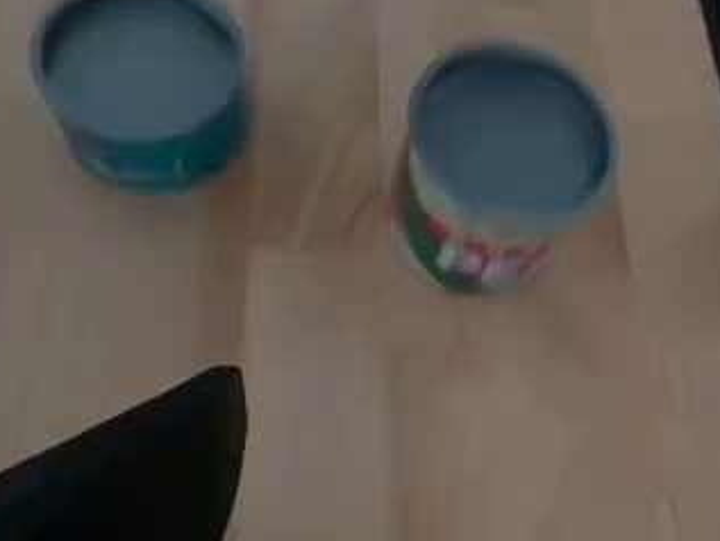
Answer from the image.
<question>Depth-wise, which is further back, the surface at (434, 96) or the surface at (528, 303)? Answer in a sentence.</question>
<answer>Of the surface at (434, 96) and the surface at (528, 303), the camera is farther from the surface at (528, 303).</answer>
